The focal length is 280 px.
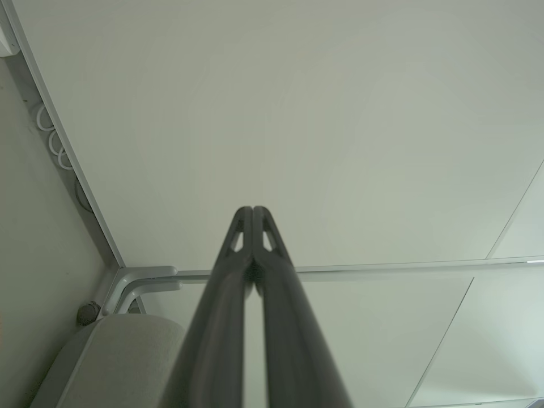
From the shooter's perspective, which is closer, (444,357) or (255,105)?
(255,105)

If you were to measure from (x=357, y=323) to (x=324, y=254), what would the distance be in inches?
16.41

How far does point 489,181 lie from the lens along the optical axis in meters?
0.735

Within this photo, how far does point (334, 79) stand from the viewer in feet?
1.868

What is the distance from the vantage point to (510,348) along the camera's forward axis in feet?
4.045

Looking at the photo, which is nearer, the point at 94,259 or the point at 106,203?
the point at 106,203

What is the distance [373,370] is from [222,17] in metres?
1.510

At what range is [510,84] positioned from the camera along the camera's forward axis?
58.9 centimetres

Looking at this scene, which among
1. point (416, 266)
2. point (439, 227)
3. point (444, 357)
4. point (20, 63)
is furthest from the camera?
point (444, 357)

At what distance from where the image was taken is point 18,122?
0.561m

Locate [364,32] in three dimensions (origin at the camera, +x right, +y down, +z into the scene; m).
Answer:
(0.175, -0.328, 0.521)

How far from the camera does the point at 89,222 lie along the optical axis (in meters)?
0.814

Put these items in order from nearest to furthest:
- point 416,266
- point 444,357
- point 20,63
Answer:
point 20,63, point 416,266, point 444,357

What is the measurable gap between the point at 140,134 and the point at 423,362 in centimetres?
148.4

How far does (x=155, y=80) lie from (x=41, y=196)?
0.400 metres

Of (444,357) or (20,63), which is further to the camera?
(444,357)

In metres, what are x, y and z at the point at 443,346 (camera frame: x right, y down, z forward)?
(0.720, 0.598, 1.193)

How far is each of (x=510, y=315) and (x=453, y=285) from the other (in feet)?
1.125

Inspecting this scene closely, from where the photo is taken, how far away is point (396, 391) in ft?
4.820

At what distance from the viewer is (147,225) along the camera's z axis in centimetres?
77.5

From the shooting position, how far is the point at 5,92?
0.530 m

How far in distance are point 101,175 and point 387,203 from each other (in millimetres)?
750

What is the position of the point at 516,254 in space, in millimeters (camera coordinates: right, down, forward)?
(775, 161, 897)
